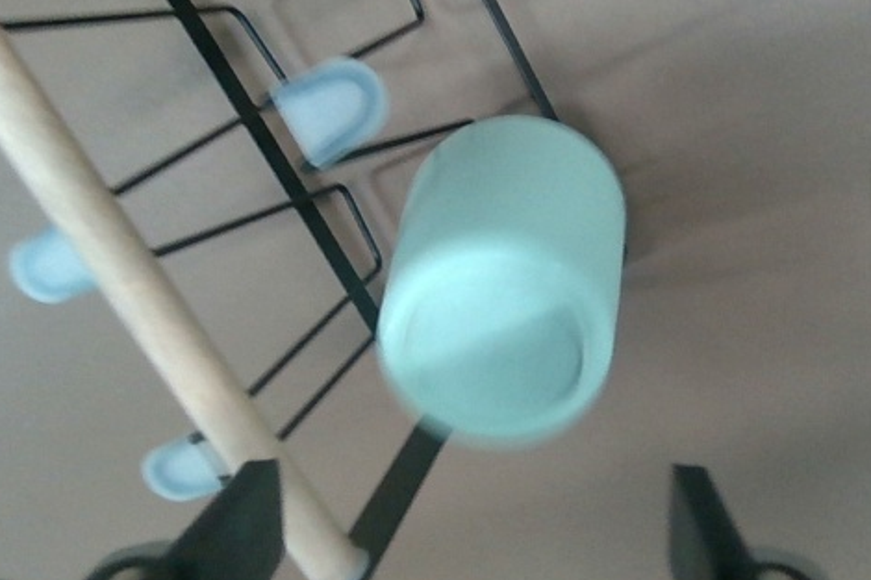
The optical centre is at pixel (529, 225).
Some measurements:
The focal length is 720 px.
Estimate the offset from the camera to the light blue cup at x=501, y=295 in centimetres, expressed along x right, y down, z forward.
[-0.7, 1.7, 16.9]
